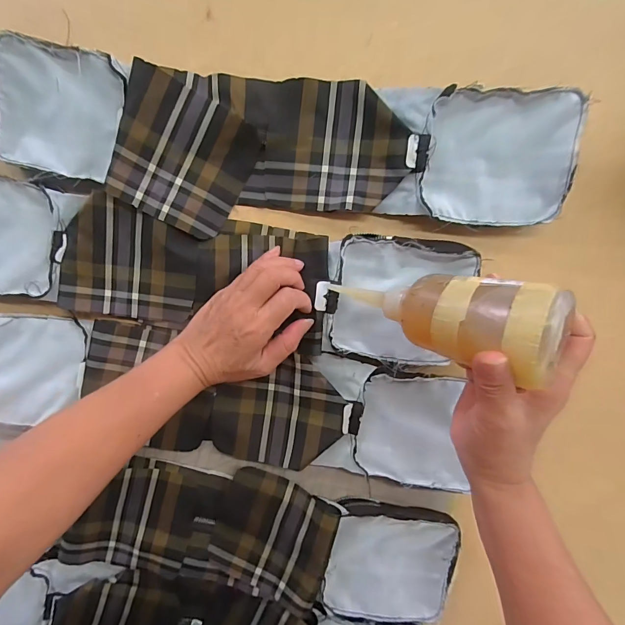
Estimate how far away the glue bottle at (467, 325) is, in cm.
28.1
